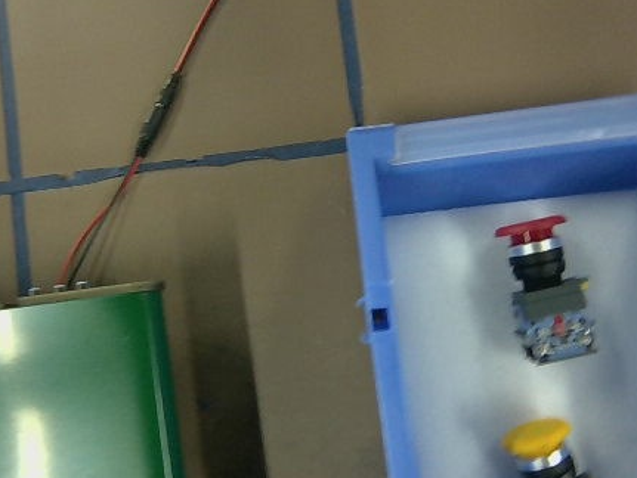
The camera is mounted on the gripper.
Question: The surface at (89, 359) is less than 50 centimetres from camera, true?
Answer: yes

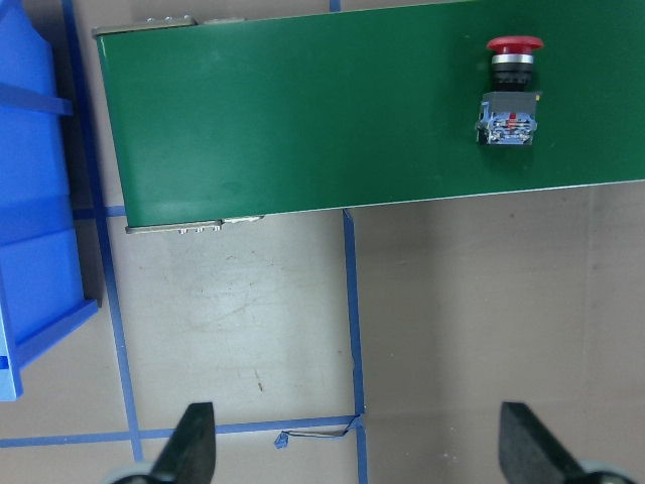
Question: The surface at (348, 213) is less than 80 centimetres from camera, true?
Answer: yes

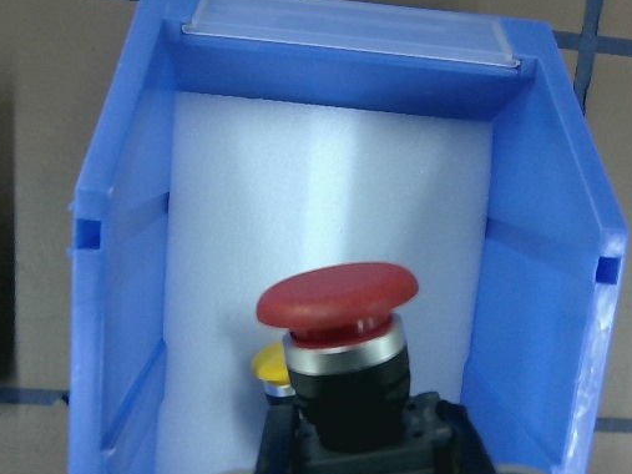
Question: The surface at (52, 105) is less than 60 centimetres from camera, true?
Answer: yes

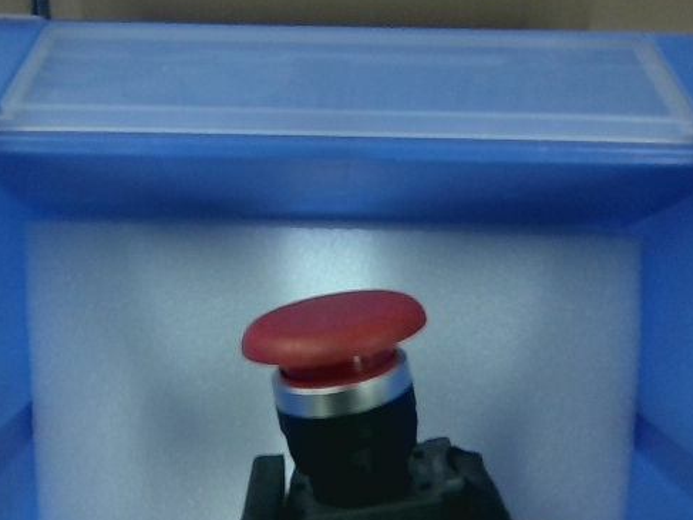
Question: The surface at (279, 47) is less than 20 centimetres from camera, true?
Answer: yes

